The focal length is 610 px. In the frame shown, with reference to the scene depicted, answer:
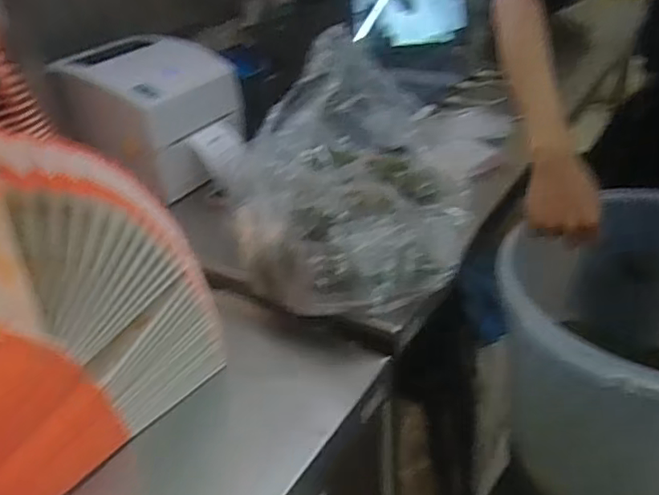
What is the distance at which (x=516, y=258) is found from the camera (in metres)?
0.668

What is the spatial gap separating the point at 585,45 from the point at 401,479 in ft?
4.100

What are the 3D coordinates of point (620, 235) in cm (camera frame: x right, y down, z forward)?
(36.5, -1.5, 76.6)

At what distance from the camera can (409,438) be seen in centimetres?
81.8

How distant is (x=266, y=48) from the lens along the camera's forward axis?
1125 millimetres

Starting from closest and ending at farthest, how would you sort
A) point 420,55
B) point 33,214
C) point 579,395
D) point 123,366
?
point 33,214
point 123,366
point 579,395
point 420,55

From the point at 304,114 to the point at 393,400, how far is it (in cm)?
36.3

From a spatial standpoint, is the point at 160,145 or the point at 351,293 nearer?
the point at 351,293

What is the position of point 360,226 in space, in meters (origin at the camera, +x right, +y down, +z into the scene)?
(0.031, -0.021, 0.612)

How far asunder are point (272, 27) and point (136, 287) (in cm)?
84.7

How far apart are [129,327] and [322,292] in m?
0.189

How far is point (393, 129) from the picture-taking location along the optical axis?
2.582ft

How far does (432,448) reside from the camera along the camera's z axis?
0.870m

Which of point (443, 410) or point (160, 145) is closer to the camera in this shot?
point (160, 145)

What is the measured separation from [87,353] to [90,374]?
18mm

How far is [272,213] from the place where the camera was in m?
0.621

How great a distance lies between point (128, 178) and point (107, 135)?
32.8 cm

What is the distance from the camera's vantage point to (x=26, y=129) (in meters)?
0.684

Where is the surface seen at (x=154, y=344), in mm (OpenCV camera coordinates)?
(-148, 82, 517)

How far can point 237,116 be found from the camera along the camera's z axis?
2.842 ft

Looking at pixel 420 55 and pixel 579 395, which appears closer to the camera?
pixel 579 395

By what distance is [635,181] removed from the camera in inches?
32.80

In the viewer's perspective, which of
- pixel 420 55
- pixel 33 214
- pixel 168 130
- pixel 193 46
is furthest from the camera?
pixel 420 55
